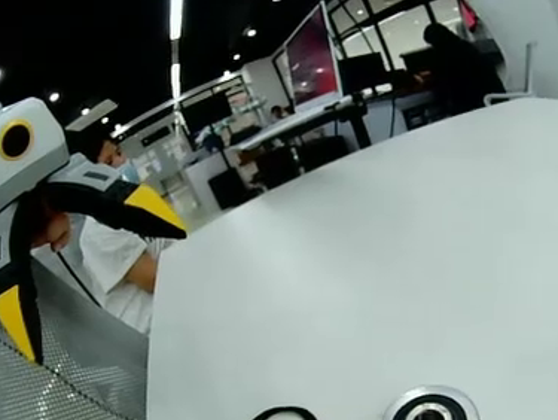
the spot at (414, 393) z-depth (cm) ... 10.4
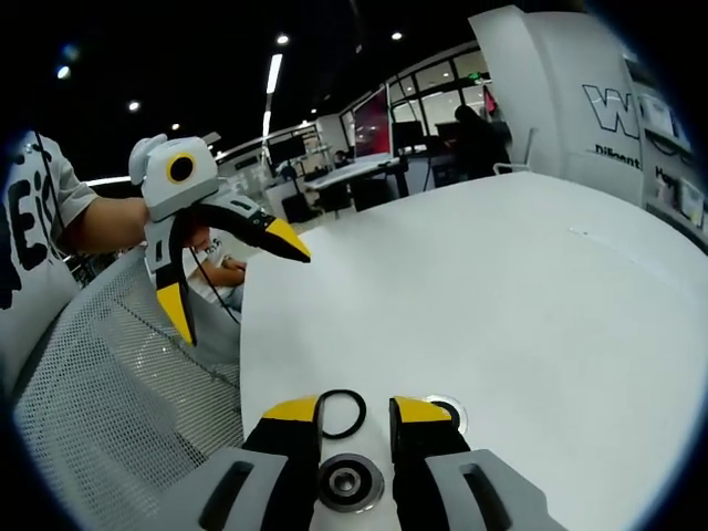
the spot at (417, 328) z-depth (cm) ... 22.1
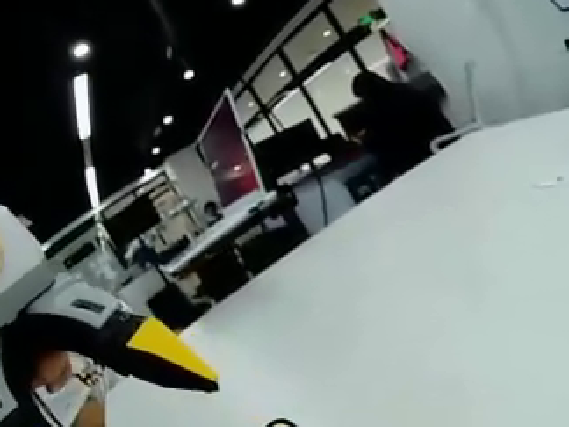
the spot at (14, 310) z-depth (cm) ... 16.6
